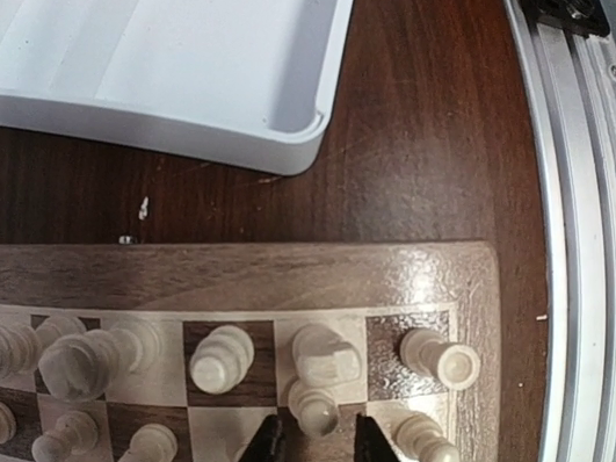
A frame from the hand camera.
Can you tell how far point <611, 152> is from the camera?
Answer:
~172 mm
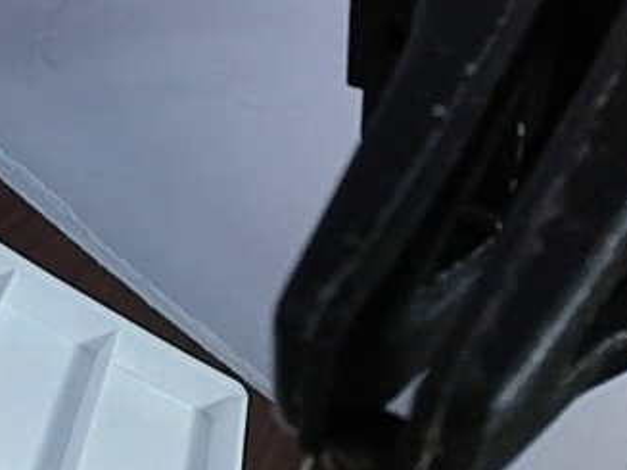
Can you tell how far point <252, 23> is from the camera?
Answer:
~480 mm
